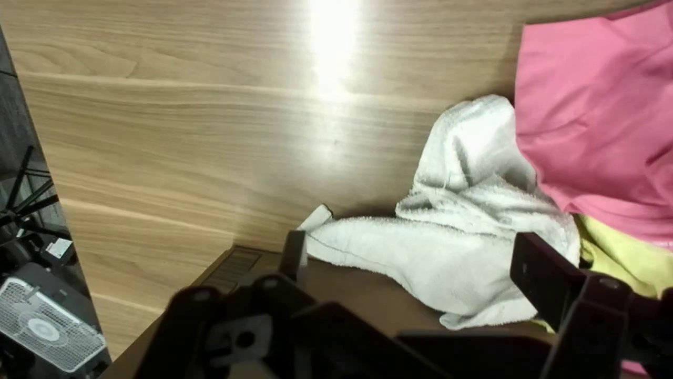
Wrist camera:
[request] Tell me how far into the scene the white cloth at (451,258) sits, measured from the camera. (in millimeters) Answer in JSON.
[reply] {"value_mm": 347}
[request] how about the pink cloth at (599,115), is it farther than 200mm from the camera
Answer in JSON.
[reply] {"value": true}
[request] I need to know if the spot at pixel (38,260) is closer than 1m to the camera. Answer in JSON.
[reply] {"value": false}
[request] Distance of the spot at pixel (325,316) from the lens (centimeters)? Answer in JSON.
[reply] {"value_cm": 9.2}
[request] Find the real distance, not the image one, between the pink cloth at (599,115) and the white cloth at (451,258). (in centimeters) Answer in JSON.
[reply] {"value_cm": 15.9}
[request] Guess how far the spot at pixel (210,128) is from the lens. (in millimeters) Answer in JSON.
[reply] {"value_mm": 426}
